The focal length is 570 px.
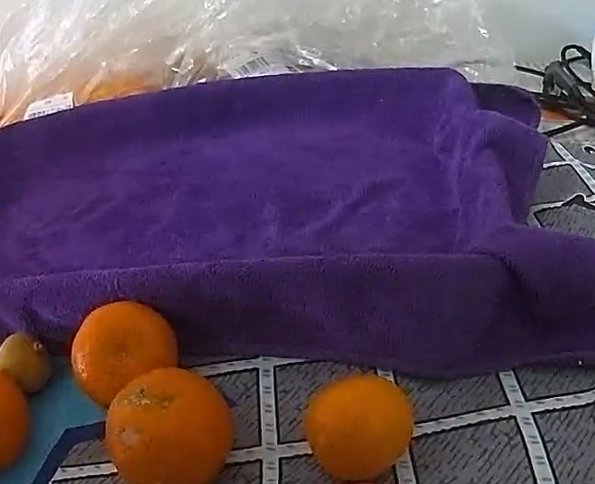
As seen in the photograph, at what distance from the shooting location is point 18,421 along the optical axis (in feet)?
0.603

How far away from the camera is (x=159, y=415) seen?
159 millimetres

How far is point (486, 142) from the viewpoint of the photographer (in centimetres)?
25.0

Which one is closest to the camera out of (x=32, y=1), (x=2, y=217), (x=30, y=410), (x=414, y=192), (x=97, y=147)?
(x=30, y=410)

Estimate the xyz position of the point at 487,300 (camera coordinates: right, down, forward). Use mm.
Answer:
(63, 18, 182)

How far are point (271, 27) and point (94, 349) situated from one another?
31.3 cm

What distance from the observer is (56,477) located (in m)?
0.179

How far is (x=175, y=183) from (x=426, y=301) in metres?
0.191

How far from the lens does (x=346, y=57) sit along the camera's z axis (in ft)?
1.314

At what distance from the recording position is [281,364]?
0.207m

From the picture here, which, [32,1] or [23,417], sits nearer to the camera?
[23,417]

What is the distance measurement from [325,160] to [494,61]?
19.3 centimetres

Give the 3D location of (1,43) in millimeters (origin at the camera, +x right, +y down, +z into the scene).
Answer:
(-265, -191, 444)

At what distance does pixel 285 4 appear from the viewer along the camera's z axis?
1.394ft

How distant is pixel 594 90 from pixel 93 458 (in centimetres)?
40.8

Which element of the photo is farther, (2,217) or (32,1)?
(32,1)

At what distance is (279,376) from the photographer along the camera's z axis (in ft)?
0.664
